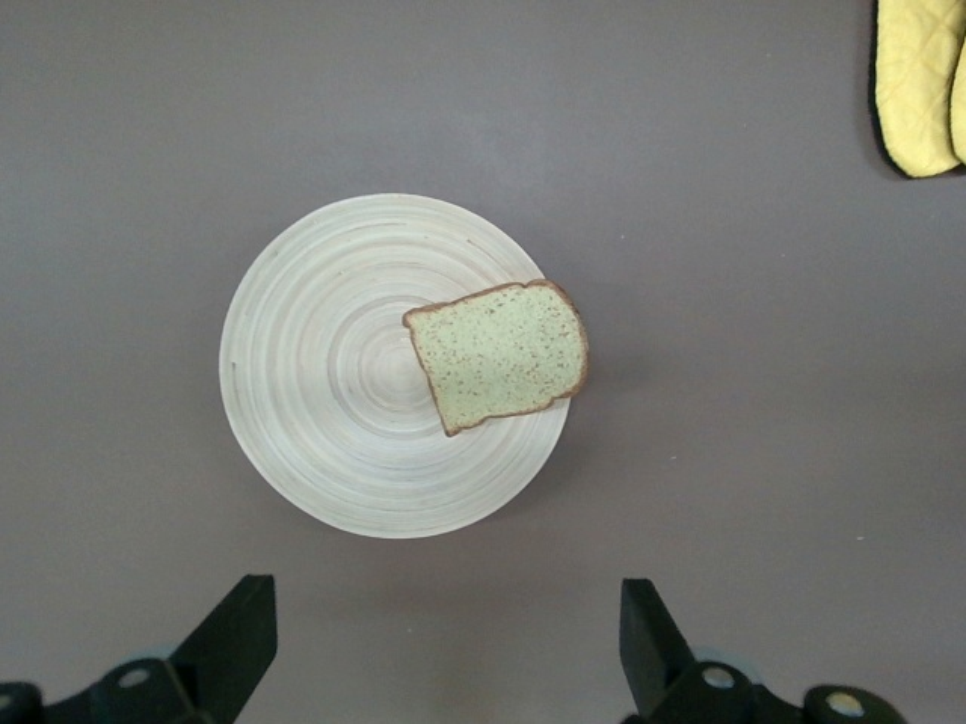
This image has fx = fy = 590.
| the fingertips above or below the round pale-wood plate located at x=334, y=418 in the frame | below |
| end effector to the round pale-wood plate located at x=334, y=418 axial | 36 centimeters |
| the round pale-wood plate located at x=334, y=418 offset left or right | 13 centimeters left |
